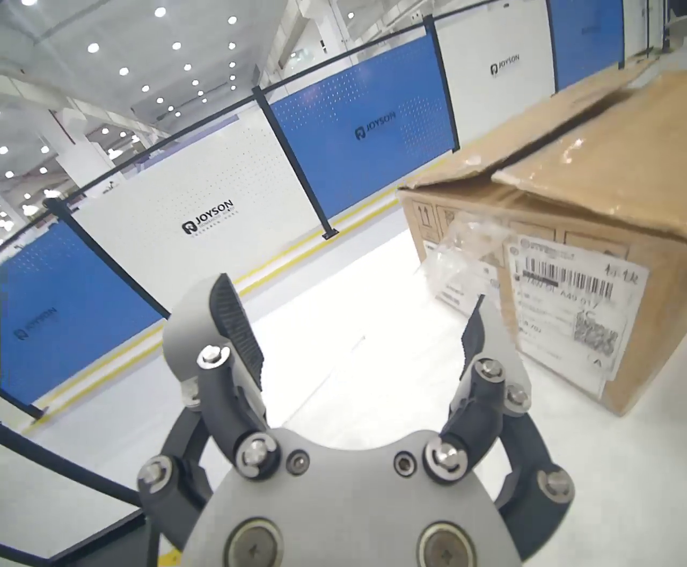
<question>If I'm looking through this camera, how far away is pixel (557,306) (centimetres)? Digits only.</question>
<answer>18.1</answer>
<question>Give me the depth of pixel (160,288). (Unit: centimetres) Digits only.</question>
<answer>190.6</answer>
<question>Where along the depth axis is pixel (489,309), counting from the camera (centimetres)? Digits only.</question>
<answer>11.0</answer>
